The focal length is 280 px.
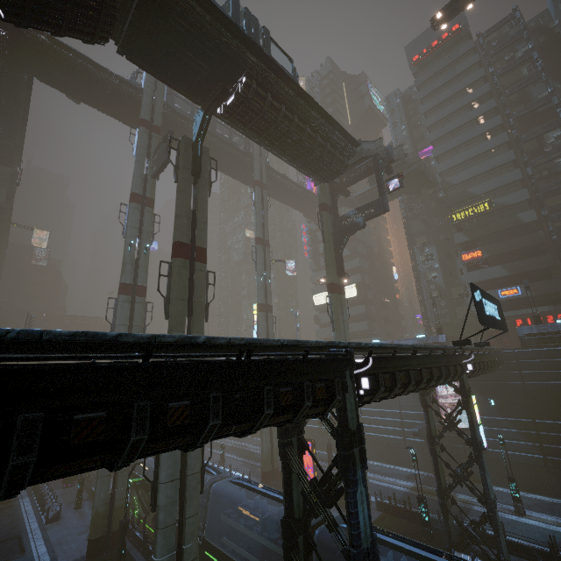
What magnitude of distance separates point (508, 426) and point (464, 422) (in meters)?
3.61

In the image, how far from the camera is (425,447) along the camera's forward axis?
30.4 metres

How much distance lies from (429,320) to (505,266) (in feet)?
41.5

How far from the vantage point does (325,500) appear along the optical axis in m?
8.56

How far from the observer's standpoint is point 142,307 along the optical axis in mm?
24719

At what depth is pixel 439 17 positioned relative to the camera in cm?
3172

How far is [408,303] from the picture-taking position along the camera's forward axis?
78438 millimetres

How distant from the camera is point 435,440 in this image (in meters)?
19.0

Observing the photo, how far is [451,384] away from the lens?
1834cm

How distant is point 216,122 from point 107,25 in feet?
91.5

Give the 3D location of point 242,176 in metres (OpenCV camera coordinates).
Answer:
(-6.01, -16.36, 44.19)

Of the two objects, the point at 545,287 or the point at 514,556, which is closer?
the point at 514,556

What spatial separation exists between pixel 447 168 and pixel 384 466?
42267mm

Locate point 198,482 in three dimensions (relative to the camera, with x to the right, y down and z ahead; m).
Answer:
(-4.22, 10.40, 14.44)

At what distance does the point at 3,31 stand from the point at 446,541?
53.0m

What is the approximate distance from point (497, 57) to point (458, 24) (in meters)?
8.50

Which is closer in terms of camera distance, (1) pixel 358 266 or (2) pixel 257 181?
(2) pixel 257 181

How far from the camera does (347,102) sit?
68.2m

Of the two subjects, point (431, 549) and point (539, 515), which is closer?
point (431, 549)

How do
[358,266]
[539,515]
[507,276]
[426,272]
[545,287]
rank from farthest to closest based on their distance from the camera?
[358,266], [426,272], [507,276], [545,287], [539,515]

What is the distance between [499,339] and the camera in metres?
37.5

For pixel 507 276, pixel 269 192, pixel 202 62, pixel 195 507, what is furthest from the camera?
pixel 269 192

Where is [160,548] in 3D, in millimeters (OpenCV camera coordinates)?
(-5402, 12090, 12664)
